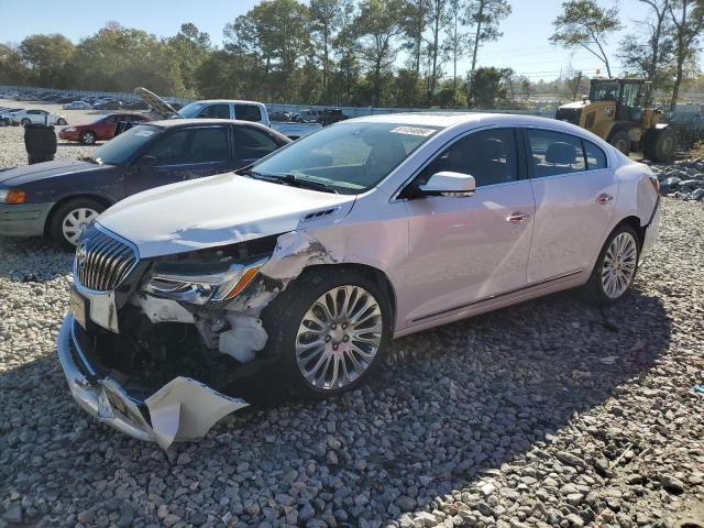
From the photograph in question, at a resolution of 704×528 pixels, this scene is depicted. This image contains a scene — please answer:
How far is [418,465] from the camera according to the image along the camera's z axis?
291 cm

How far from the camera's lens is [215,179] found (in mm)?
4273

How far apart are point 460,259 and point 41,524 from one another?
276cm

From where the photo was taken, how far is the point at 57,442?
2980mm

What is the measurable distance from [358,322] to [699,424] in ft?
7.13

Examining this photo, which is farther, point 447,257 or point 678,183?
point 678,183

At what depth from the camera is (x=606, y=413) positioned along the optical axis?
138 inches

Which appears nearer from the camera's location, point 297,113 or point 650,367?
point 650,367

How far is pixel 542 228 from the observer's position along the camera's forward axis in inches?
170

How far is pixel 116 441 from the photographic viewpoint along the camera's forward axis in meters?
2.98

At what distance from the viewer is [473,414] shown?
341 cm

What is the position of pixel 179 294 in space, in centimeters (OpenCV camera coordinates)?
(-88, 15, 288)

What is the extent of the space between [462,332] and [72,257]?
4.67 meters

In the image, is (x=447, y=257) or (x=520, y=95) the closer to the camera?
(x=447, y=257)

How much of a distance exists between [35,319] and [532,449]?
3.99 m

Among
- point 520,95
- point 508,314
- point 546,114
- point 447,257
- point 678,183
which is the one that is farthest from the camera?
point 520,95

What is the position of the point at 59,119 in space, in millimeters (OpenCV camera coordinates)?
(-18826, -9325, 36281)

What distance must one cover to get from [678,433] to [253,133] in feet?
20.4

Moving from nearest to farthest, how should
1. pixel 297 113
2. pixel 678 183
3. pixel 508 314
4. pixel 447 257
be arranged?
pixel 447 257 → pixel 508 314 → pixel 678 183 → pixel 297 113

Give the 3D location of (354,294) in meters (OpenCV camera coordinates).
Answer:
(0.02, 0.18, 3.35)

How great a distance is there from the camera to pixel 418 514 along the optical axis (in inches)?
101

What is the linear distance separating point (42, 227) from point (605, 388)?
240 inches

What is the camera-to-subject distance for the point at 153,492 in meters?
2.61
